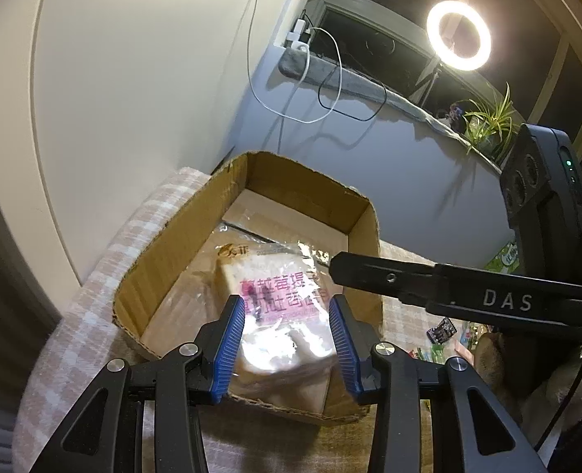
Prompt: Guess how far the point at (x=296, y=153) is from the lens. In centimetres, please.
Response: 71.9 centimetres

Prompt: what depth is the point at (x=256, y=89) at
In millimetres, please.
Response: 601 millimetres

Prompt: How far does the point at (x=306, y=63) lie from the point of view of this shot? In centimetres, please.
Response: 53.3 centimetres

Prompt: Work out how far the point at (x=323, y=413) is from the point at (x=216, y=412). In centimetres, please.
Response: 8.1 centimetres

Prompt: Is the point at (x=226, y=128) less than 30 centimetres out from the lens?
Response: nope

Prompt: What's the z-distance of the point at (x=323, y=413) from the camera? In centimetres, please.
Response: 16.1 centimetres

